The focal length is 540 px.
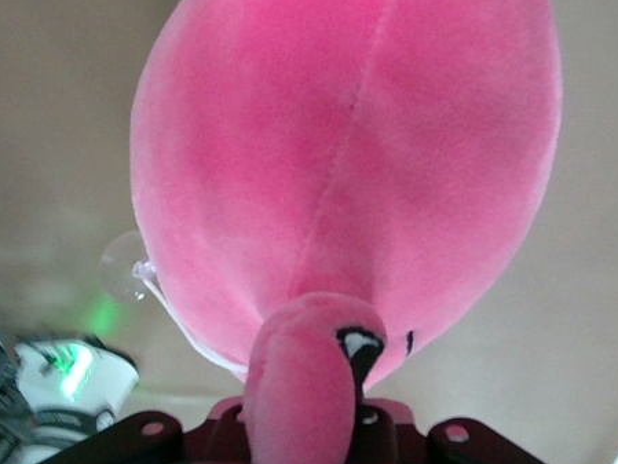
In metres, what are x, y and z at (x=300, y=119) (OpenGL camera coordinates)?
(-0.002, 0.028, -0.131)

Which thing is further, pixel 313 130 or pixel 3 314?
pixel 3 314

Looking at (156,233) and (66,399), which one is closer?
(156,233)

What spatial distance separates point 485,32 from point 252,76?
63 millimetres

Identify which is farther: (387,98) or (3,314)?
(3,314)

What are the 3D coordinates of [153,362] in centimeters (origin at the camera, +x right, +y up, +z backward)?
(-29.2, -24.6, -105.5)

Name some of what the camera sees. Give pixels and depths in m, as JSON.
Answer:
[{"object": "pink toy", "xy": [350, 124], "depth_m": 0.130}]

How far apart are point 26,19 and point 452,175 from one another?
1.635 feet

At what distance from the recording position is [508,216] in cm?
14.6

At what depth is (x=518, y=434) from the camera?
108.5 cm

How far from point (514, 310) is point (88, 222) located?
23.36 inches

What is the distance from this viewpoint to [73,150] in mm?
622

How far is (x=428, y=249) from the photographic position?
0.136 m

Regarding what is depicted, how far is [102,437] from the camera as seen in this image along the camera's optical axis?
0.387 ft

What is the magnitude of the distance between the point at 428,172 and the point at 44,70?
519mm

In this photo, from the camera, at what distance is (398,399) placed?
1.039 meters

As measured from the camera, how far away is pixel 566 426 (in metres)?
1.023

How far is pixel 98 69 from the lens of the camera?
1.725 feet
